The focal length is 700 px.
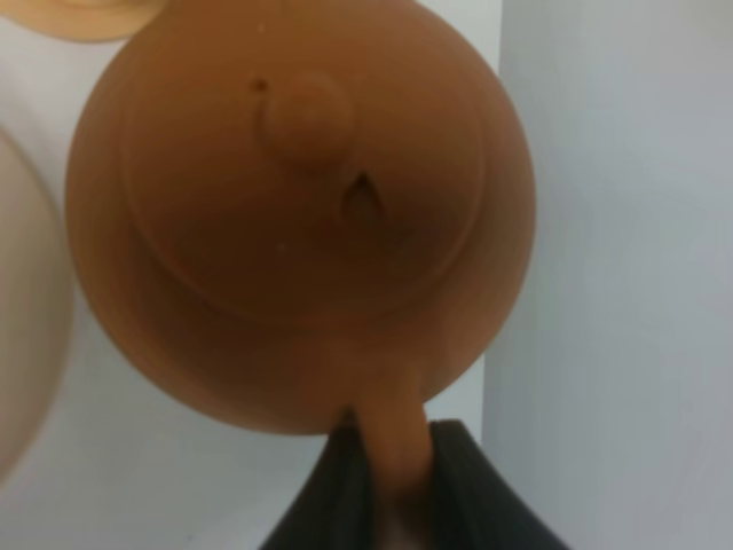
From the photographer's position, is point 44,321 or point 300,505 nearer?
point 300,505

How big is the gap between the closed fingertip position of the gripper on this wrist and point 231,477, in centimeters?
11.7

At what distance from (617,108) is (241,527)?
0.235m

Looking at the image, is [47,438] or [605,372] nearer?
[47,438]

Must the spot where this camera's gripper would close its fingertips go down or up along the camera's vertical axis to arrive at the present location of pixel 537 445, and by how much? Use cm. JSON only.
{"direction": "down", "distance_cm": 6.0}

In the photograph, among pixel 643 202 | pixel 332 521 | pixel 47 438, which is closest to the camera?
pixel 332 521

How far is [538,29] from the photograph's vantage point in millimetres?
329

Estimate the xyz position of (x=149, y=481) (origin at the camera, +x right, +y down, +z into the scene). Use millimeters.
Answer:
(-62, 57, 198)

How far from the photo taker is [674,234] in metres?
0.310

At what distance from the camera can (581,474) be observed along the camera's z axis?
363 millimetres

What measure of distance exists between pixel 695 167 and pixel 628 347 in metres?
0.088

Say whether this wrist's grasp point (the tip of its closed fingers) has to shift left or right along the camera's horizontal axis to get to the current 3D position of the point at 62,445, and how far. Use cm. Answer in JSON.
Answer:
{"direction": "left", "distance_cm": 7.9}

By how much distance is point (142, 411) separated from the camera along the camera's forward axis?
0.192 m

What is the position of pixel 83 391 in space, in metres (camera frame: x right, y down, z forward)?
(-0.072, 0.029, 0.177)

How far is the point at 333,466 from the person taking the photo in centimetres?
9.9

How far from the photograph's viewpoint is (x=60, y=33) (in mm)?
157

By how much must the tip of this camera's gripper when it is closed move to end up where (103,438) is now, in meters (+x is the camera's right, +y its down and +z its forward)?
(-0.072, 0.012, 0.064)

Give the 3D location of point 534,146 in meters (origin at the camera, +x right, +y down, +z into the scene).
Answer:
(0.081, -0.064, 0.343)

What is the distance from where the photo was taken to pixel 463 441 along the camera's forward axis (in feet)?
0.353

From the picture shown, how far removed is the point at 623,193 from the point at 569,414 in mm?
117

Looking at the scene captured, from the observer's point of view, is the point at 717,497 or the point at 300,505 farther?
the point at 717,497

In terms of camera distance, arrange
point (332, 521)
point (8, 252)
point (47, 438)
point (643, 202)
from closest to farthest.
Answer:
point (332, 521) → point (8, 252) → point (47, 438) → point (643, 202)

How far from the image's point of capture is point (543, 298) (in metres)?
0.357

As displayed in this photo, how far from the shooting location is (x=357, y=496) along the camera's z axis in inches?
3.63

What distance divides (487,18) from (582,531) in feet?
0.856

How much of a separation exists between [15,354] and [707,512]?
30.1 cm

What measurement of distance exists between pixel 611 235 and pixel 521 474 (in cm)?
14.5
